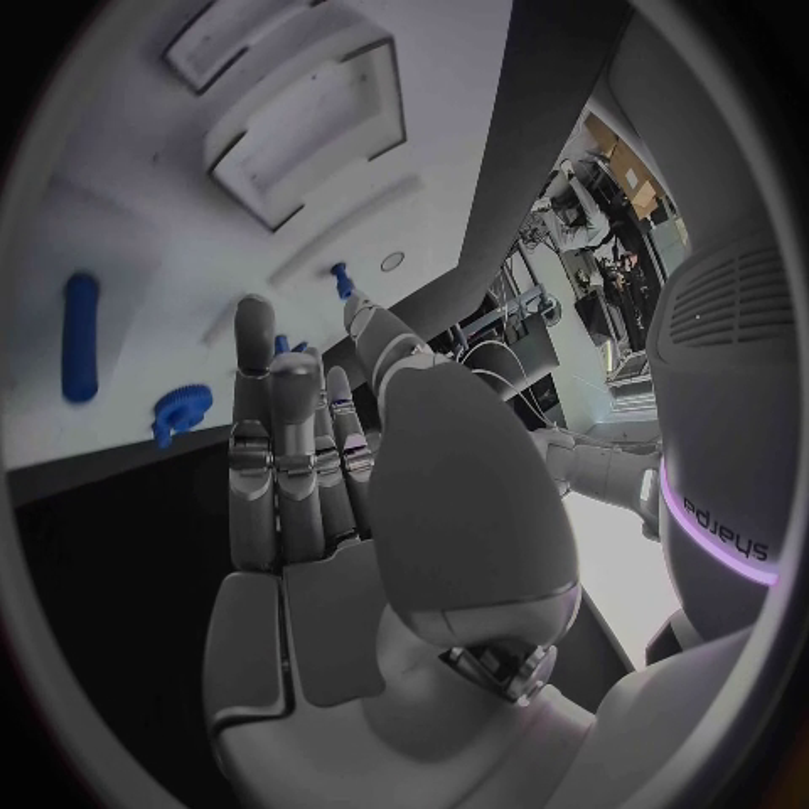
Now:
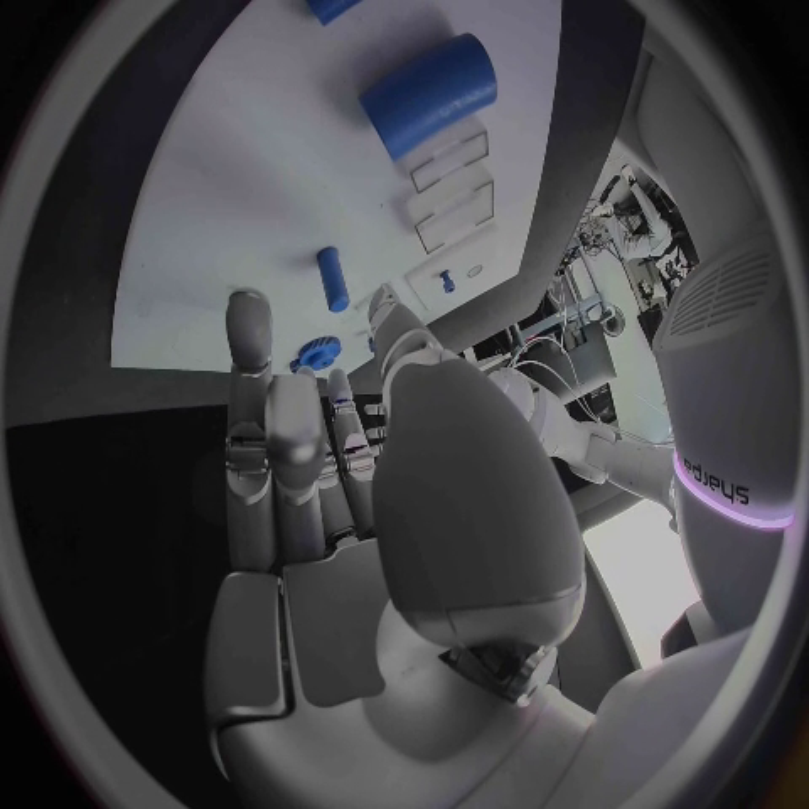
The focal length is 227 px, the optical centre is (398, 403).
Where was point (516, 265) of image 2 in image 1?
[454, 258]
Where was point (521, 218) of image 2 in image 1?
[464, 173]
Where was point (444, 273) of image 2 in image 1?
[336, 269]
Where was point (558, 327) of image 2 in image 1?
[499, 322]
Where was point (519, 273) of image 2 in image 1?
[459, 267]
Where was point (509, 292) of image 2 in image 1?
[447, 290]
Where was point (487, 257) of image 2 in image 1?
[413, 238]
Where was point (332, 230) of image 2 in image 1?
[88, 233]
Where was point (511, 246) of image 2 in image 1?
[449, 223]
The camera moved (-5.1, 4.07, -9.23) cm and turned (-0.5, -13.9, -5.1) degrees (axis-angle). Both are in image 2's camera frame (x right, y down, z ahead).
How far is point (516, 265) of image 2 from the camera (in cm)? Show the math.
Match in image 1: (454, 258)
Lens distortion: too large to triangulate
Depth: about 30.5 cm
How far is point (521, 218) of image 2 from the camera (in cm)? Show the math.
Match in image 1: (464, 173)
Lens distortion: too large to triangulate
Depth: about 20.0 cm
